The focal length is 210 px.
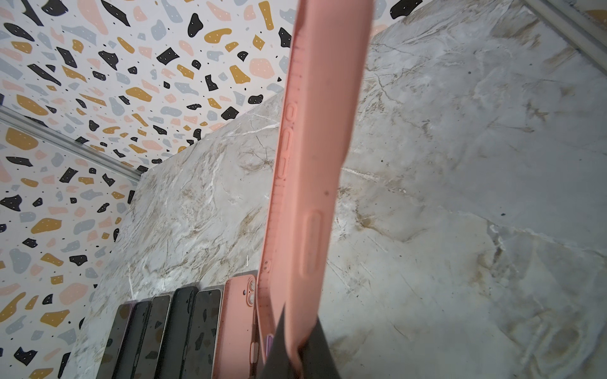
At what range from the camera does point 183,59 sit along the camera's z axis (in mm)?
520

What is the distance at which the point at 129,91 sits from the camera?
589 mm

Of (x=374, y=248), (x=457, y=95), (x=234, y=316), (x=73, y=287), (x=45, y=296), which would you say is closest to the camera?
(x=374, y=248)

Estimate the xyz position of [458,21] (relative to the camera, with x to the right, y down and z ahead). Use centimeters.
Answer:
(26.2, -25.4, 34.9)

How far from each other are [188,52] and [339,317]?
1.971ft

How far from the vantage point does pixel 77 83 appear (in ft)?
1.853

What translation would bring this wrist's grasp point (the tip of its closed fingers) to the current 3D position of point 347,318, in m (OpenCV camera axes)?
(0.060, 0.098, 0.162)

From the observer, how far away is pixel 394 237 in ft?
0.873

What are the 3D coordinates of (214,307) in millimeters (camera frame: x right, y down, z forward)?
(-143, 191, 362)

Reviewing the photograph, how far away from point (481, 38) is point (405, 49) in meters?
0.108

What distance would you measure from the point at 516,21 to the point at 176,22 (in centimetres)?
59.9

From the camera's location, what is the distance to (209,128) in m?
0.695

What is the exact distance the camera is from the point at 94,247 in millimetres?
723

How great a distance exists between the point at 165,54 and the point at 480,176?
2.155 feet

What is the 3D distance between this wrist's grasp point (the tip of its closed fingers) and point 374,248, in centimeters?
20.5

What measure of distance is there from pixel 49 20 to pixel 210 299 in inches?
25.19

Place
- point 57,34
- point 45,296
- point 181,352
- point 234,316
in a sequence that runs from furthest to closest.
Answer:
point 45,296
point 57,34
point 181,352
point 234,316

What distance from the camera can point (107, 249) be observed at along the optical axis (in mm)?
752

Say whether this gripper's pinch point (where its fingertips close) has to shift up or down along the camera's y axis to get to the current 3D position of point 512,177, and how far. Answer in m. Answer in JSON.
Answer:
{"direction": "up", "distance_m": 0.061}

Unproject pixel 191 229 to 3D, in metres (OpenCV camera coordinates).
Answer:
(-0.256, 0.094, 0.509)

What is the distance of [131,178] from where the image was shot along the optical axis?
0.858 metres

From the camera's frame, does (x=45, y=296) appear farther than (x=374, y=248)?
Yes

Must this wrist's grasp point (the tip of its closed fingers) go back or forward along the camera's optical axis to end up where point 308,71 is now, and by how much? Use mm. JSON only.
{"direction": "back", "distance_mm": 44}

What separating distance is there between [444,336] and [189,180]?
63.1 centimetres

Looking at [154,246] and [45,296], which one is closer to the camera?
[154,246]

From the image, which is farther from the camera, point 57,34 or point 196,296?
point 57,34

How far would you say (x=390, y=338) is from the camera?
227 millimetres
